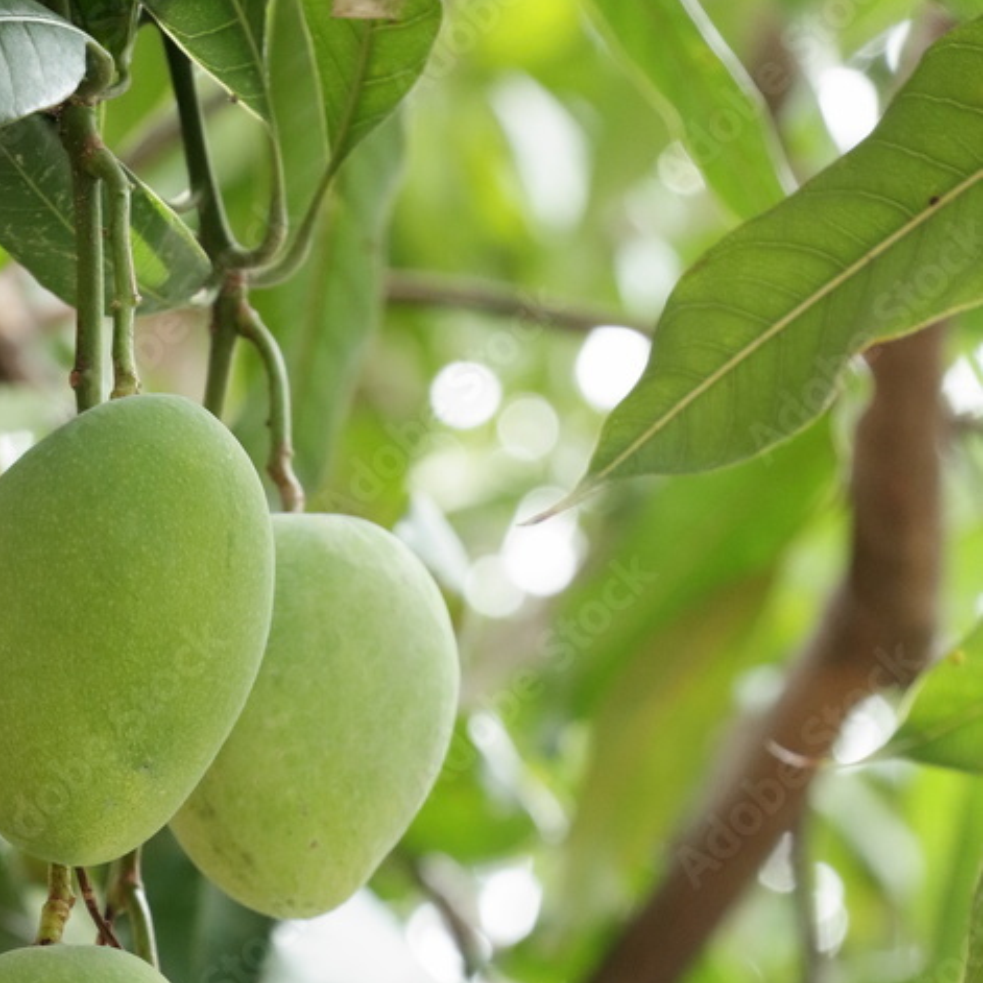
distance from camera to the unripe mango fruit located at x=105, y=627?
~60.5 centimeters
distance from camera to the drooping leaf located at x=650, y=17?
~88.5 centimeters
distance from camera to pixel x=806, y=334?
~75.0 centimeters
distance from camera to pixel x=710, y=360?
~74.3 centimeters
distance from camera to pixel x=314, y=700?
~67.6 centimeters
